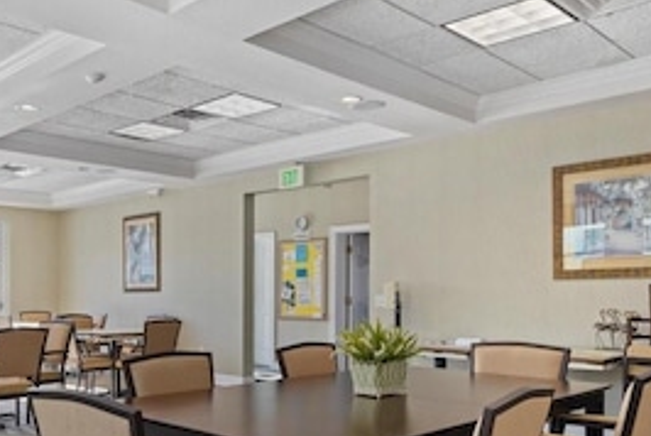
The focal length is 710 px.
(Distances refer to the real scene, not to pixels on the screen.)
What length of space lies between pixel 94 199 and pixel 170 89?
18.4ft

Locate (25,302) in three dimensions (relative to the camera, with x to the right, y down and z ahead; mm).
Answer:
(-5094, 1406, 11204)

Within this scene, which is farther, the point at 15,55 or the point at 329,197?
the point at 329,197

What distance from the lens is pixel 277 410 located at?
2.60 metres

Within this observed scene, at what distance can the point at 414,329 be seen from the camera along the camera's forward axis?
7262 millimetres

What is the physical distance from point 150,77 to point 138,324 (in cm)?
590

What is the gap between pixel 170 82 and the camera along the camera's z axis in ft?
18.9

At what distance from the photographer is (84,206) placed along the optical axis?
451 inches

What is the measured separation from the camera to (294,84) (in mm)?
5339

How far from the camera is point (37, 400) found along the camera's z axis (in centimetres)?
186

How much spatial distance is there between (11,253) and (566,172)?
8.54 m

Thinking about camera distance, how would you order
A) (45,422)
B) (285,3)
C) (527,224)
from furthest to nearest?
(527,224), (285,3), (45,422)

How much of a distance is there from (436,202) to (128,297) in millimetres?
5336

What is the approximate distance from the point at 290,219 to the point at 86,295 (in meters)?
3.65

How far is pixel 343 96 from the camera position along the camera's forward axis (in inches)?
225

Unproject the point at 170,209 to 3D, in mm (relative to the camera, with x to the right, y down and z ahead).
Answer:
(-2253, -123, 10002)

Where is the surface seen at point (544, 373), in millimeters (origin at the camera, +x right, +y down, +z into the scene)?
(1070, 812, 3870)

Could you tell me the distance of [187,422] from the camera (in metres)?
2.23

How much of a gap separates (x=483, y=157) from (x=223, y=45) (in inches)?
131

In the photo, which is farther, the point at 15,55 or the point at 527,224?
the point at 527,224

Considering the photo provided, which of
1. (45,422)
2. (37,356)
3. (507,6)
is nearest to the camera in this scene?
(45,422)

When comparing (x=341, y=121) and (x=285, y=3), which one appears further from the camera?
(x=341, y=121)

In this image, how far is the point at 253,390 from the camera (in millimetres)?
3100
